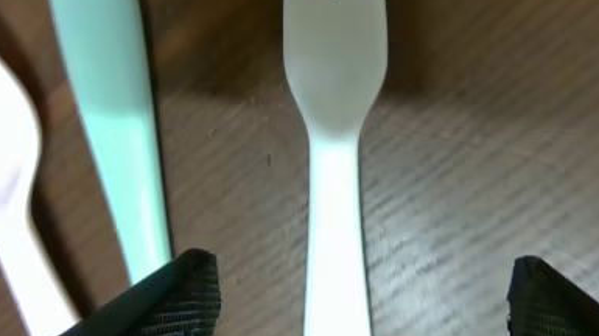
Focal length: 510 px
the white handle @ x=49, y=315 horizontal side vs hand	left
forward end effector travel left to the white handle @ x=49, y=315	1.5 inches
